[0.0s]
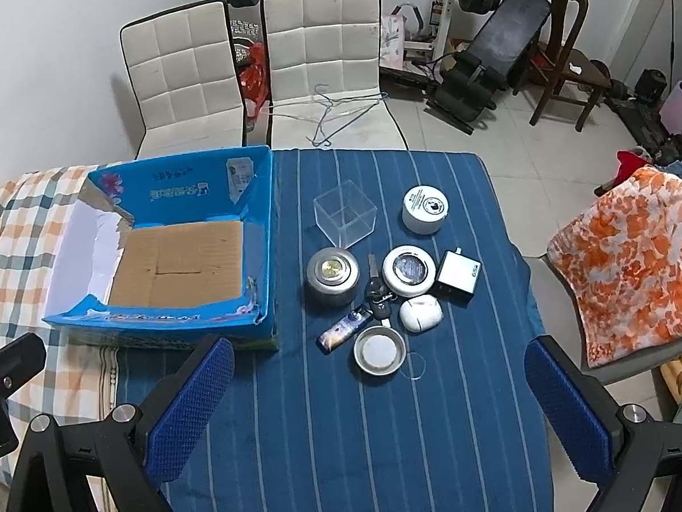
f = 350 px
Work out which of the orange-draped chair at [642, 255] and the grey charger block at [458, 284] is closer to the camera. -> the grey charger block
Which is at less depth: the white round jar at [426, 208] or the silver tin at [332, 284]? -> the silver tin
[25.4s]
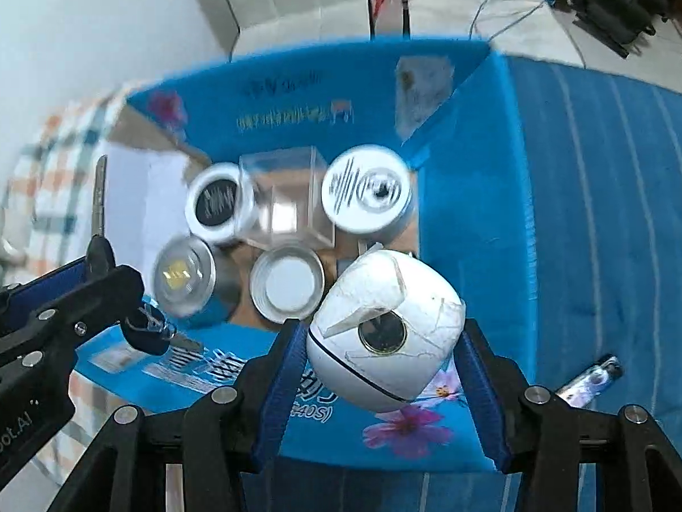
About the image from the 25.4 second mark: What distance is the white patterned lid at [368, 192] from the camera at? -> 253 millimetres
